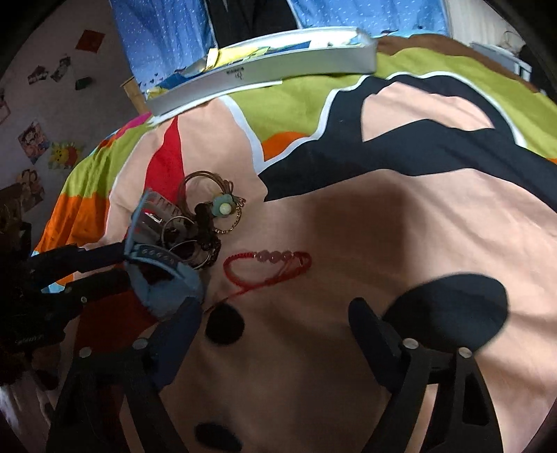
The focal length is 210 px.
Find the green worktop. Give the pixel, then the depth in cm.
This photo doesn't show any green worktop.

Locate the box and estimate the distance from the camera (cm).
<264, 73>, 19 cm

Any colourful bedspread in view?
yes

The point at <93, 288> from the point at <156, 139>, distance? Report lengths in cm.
Close to 26 cm.

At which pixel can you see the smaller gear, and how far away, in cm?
I can't tell, because I don't see any smaller gear.

